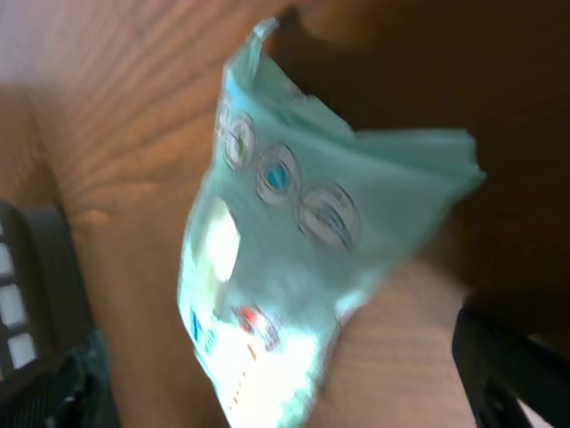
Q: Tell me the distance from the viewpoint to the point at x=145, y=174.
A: About 20 centimetres.
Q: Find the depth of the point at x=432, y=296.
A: About 10 centimetres.
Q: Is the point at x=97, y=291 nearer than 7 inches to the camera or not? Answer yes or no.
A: No.
